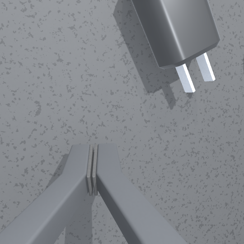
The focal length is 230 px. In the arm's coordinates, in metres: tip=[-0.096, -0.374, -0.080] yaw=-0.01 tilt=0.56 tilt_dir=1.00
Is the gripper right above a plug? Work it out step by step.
Plug: at (179, 35)
Where the gripper would land: (90, 148)
Error right in the picture ≈ 0.037 m
Error up in the picture ≈ 0.049 m
Picture right, in the arm's axes = (cos(yaw), sin(yaw)) = (cos(-0.01), sin(-0.01)) = (1.000, -0.010)
Picture up, in the arm's axes = (-sin(yaw), cos(yaw)) = (0.010, 1.000)
Move = error right × picture right + error up × picture up = 0.037 × (1.000, -0.010) + 0.049 × (0.010, 1.000) = (0.037, 0.049) m
Goal = tip + move = (-0.096, -0.374) + (0.037, 0.049) = (-0.059, -0.325) m
Length of the move = √(0.037² + 0.049²) = 0.061 m
Lined up (within 0.02 m)? 0.061 ≥ 0.02, so no
